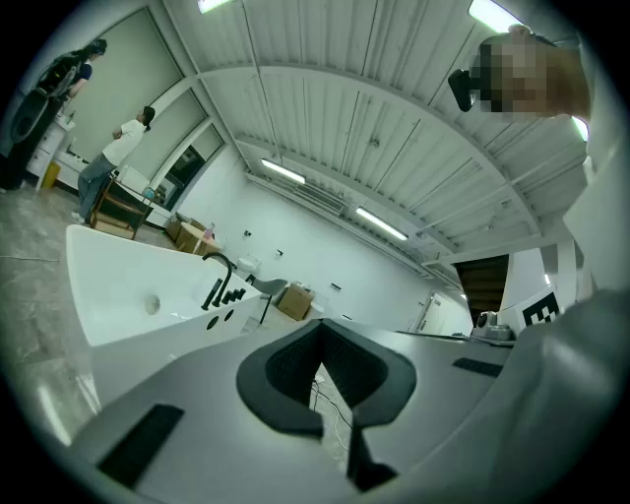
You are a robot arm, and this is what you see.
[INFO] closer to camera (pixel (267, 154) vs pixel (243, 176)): pixel (267, 154)
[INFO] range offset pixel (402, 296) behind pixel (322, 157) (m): 1.38
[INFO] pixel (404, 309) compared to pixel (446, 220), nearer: pixel (446, 220)
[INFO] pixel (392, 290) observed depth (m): 3.79
